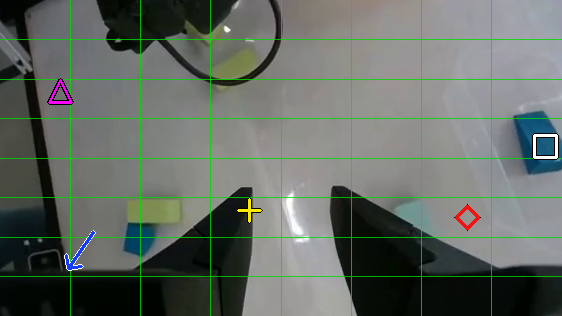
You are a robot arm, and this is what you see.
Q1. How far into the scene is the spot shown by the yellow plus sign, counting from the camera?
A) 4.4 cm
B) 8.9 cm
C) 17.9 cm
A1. B

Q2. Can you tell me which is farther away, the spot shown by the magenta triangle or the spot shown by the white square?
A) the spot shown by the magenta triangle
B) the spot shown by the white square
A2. A

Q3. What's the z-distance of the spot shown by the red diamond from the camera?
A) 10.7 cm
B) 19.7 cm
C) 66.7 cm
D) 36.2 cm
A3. D

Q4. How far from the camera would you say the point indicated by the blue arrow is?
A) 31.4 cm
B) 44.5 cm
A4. B

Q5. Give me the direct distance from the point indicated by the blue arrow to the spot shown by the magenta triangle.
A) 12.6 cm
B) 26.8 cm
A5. B

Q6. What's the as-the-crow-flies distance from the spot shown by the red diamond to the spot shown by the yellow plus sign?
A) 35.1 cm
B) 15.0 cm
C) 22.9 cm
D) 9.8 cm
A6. A

